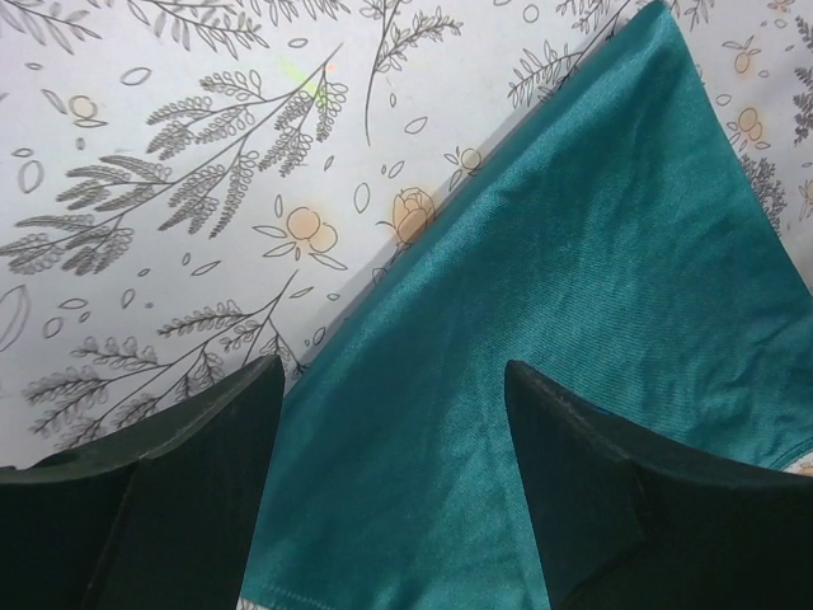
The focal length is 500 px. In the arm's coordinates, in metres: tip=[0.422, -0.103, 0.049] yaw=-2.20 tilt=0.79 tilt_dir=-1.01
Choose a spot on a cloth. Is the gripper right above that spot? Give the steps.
Cloth: at (611, 257)
Spot straight below the gripper: (373, 355)
Gap right in the image ≈ 0.101 m
Gap up in the image ≈ 0.031 m
Image right, in the arm's axes = (cos(yaw), sin(yaw)) = (cos(-2.20), sin(-2.20)) = (-0.589, -0.808)
Image up, in the arm's axes = (-sin(yaw), cos(yaw)) = (0.808, -0.589)
Move = gap right × image right + gap up × image up = 0.101 × (-0.589, -0.808) + 0.031 × (0.808, -0.589) = (-0.034, -0.100) m
New position = tip + move = (0.422, -0.103) + (-0.034, -0.100) = (0.388, -0.203) m
Distance to move = √((-0.034)² + (-0.100)²) = 0.106 m
Lined up (within 0.02 m)? 0.106 ≥ 0.02, so no
